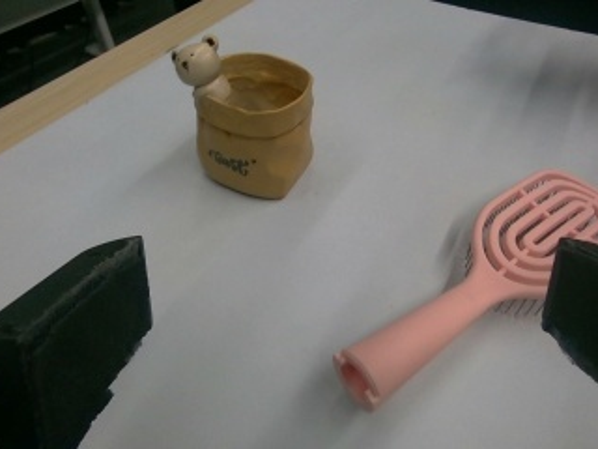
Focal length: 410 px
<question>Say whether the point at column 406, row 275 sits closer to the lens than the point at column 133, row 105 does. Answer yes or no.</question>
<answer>yes</answer>
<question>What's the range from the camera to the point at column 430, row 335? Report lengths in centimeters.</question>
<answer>20.1</answer>
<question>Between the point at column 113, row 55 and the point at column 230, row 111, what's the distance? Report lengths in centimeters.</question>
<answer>33.6</answer>
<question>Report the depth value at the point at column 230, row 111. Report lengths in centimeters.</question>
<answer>24.8</answer>
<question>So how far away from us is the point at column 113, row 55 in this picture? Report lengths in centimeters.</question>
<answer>49.3</answer>
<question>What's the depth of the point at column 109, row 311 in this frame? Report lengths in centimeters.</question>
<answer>7.2</answer>
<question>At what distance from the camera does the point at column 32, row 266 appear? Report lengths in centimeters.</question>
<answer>26.6</answer>
